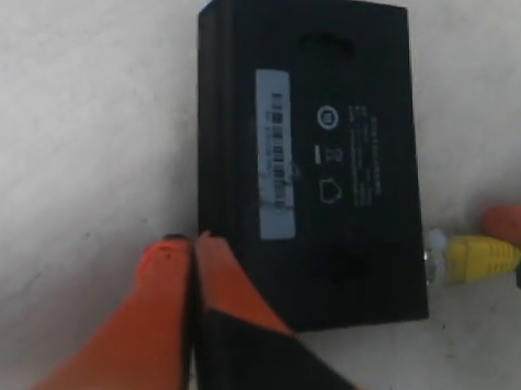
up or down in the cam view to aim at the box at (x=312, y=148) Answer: Up.
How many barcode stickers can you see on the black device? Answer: There is one barcode sticker.
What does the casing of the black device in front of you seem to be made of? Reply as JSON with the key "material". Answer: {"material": "plastic"}
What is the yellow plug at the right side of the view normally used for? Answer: connecting a network cable
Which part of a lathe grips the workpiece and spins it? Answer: the chuck
